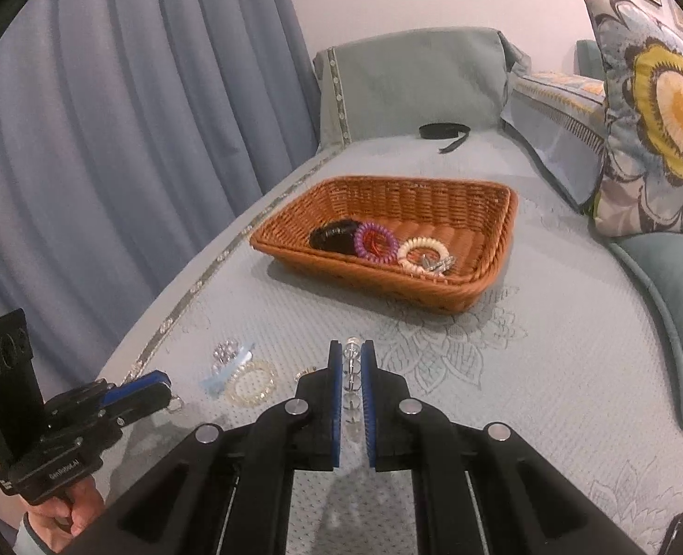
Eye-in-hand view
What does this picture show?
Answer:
A gripper with dark jaws reaches over a pale, cloth-covered couch where hair ties and other small accessories lie in and around a woven container.
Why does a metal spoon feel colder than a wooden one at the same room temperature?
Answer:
Metal conducts heat away from your hand faster than wood does.
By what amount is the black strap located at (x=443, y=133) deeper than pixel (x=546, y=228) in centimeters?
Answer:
Roughly 51.6 cm
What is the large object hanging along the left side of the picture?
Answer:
A blue-grey curtain
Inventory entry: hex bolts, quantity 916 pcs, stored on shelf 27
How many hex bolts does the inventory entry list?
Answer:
916 pcs
